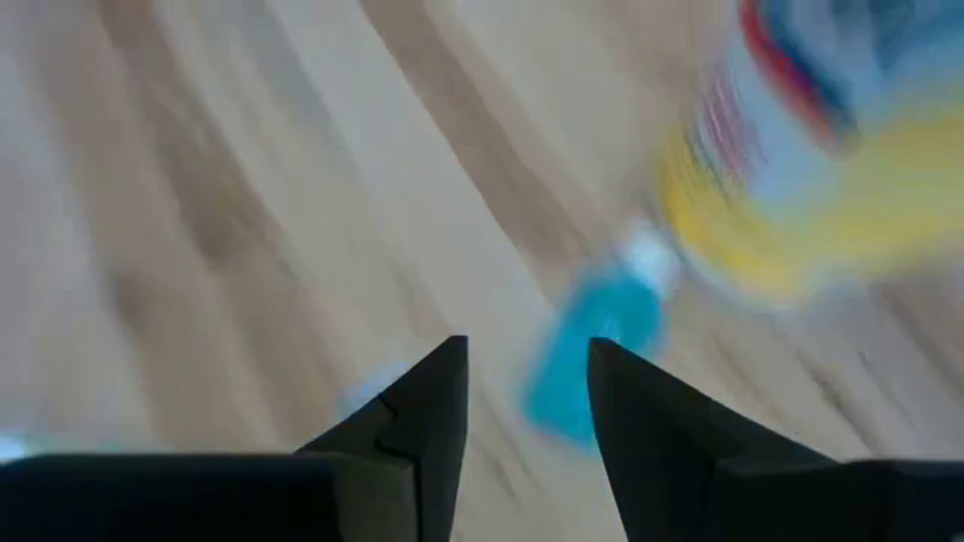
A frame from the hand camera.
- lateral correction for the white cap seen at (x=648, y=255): 0.06 metres right
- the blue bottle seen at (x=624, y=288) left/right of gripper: right
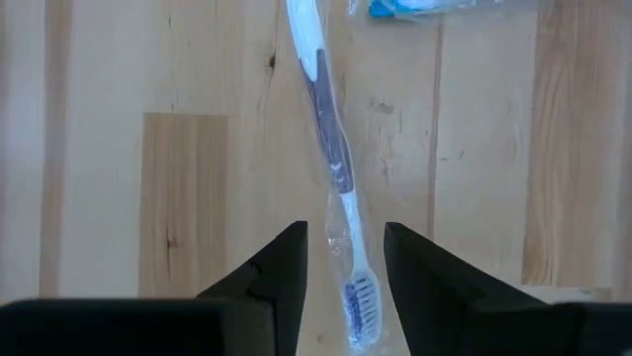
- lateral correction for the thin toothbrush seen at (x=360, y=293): 0.01 metres right
